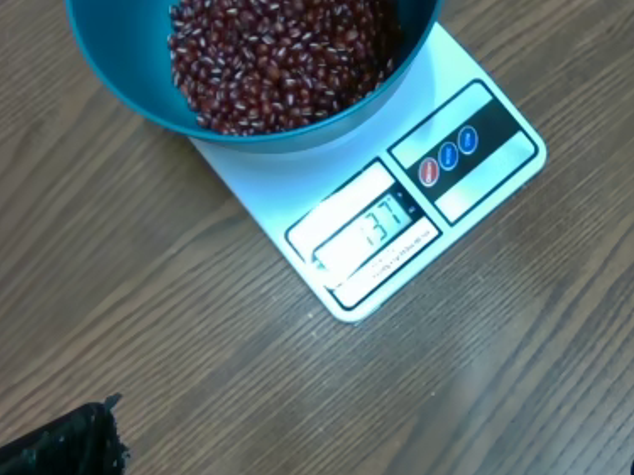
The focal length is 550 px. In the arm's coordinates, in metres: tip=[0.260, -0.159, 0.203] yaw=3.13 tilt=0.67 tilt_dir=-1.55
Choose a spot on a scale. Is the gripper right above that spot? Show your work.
Scale: pixel (497, 164)
Going straight down, the gripper lands at: (394, 384)
Gap right in the picture ≈ 0.057 m
Gap up in the picture ≈ 0.120 m
Picture right, in the arm's axes = (cos(yaw), sin(yaw)) = (cos(3.13), sin(3.13)) = (-1.000, 0.012)
Picture up, in the arm's axes = (-sin(yaw), cos(yaw)) = (-0.012, -1.000)
Move = gap right * picture right + gap up * picture up = 0.057 * (-1.000, 0.012) + 0.120 * (-0.012, -1.000) = (-0.058, -0.119) m
Goal = tip + move = (0.260, -0.159) + (-0.058, -0.119) = (0.202, -0.278) m
Length of the move = sqrt((-0.058)^2 + (-0.119)^2) = 0.132 m
Lined up (within 0.02 m)? 0.132 >= 0.02, so no
